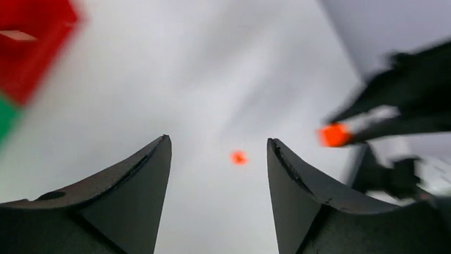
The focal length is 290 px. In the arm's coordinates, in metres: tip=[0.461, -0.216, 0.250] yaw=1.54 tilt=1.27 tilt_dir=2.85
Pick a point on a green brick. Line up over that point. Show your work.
Green brick: at (5, 111)
Where the gripper would land: (91, 170)
Offset right in the picture ~ -0.088 m
Offset up in the picture ~ 0.041 m
Picture right, in the arm's axes = (cos(yaw), sin(yaw)) = (cos(1.54), sin(1.54)) = (0.031, 1.000)
Picture up, in the arm's axes = (-sin(yaw), cos(yaw)) = (-1.000, 0.031)
Move = offset right * picture right + offset up * picture up = -0.088 * (0.031, 1.000) + 0.041 * (-1.000, 0.031) = (-0.044, -0.087) m
Goal = tip + move = (0.461, -0.216) + (-0.044, -0.087) = (0.417, -0.303) m
Length of the move = sqrt((-0.044)**2 + (-0.087)**2) = 0.097 m
Lined up before moving (within 0.02 m)? 0.097 >= 0.02, so no
